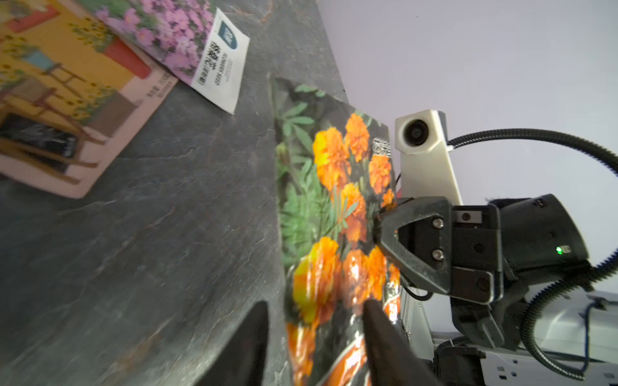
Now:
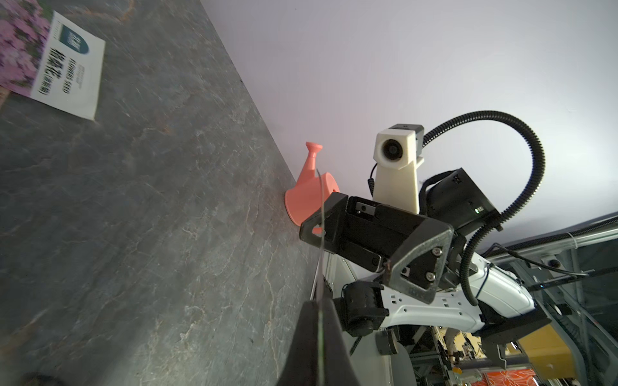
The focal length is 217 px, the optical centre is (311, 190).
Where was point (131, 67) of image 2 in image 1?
[264, 66]
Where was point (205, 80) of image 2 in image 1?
[317, 86]
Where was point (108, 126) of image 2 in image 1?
[241, 123]
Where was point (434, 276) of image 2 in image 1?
moved
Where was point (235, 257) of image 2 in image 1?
hidden
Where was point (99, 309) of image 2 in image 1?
[211, 328]
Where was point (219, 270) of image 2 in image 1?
hidden
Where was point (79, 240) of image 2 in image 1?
[205, 242]
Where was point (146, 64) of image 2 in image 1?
[276, 65]
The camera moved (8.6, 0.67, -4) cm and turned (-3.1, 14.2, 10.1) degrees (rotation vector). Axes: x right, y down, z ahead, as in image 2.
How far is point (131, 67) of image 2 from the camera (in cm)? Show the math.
Same point in image 1: (264, 66)
Lens distortion: small, but non-square pixels can throw off triangulation
Depth ≈ 28.9 cm
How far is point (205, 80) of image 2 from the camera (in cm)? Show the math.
Same point in image 1: (317, 86)
Lens distortion: small, but non-square pixels can throw off triangulation
Depth ≈ 42.1 cm
